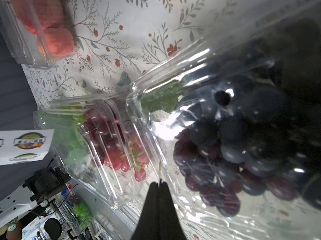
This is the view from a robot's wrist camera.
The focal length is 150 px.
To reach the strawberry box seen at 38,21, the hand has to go left.
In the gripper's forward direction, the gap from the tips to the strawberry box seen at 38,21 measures 17.6 cm.
